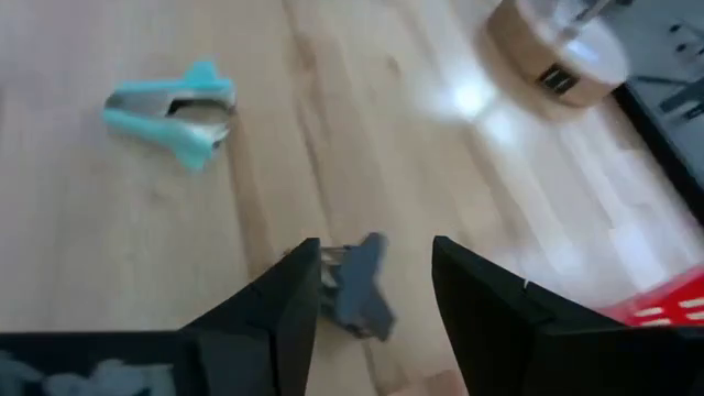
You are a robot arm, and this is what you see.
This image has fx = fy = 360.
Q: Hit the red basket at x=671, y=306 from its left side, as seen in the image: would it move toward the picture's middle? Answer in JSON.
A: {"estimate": "no"}
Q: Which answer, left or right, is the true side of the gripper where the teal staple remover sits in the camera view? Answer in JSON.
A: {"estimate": "left"}
